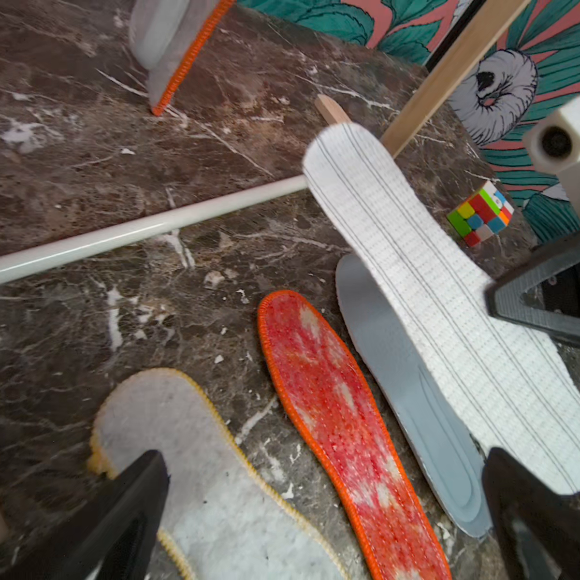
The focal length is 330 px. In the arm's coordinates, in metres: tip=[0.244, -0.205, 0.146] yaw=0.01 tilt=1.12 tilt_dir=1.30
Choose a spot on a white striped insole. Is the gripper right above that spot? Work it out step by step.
White striped insole: at (443, 281)
Spot straight below the gripper: (214, 487)
Gap right in the image ≈ 0.070 m
Gap up in the image ≈ 0.080 m
Image right, in the arm's axes = (cos(yaw), sin(yaw)) = (cos(0.01), sin(0.01)) = (1.000, 0.010)
Image up, in the arm's axes = (-sin(yaw), cos(yaw)) = (-0.010, 1.000)
Move = gap right × image right + gap up × image up = 0.070 × (1.000, 0.010) + 0.080 × (-0.010, 1.000) = (0.069, 0.081) m
New position = tip + move = (0.244, -0.205) + (0.069, 0.081) = (0.313, -0.124) m
Distance to move = √(0.069² + 0.081²) = 0.106 m
Lined up (within 0.02 m)? 0.106 ≥ 0.02, so no
